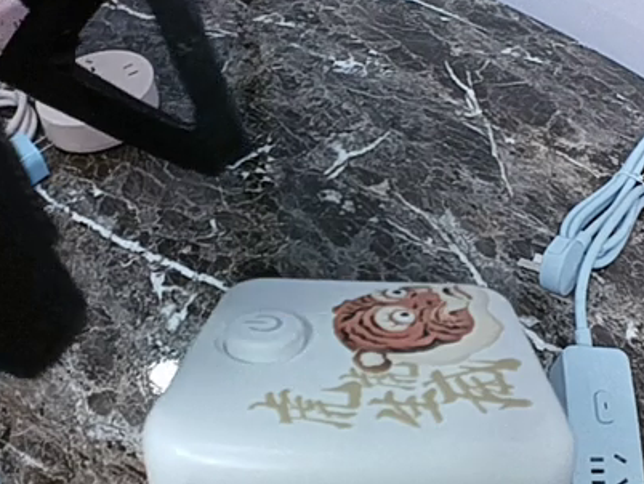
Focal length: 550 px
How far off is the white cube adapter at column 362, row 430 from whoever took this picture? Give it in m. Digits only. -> 0.062
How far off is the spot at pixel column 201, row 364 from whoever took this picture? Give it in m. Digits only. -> 0.075
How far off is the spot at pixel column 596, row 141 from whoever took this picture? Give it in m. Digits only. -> 0.431
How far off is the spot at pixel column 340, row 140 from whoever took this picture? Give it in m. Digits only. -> 0.413
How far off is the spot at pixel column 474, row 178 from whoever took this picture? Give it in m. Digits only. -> 0.395
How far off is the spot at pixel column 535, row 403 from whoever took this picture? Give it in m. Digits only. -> 0.064
